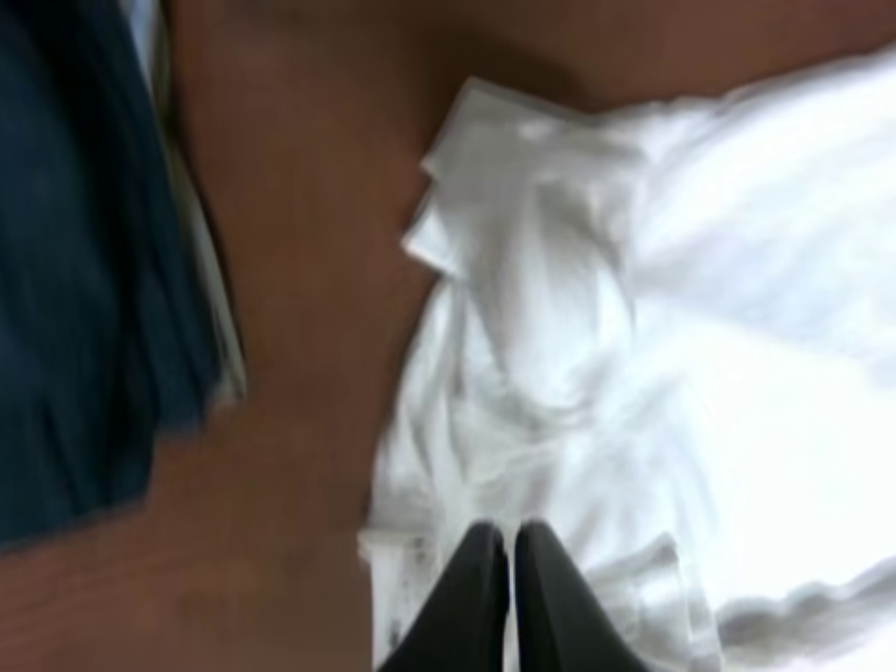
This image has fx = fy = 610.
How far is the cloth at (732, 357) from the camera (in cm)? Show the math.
Real size: about 24.9 cm
Edges: (732, 94), (732, 635)
Size in pixels = 635 - 94 = 541 px
Depth = focal length * real size / size in pixels = 610 * 24.9 / 541 = 28.1 cm
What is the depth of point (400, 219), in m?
0.27
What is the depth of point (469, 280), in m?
0.25
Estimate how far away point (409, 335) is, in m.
0.28
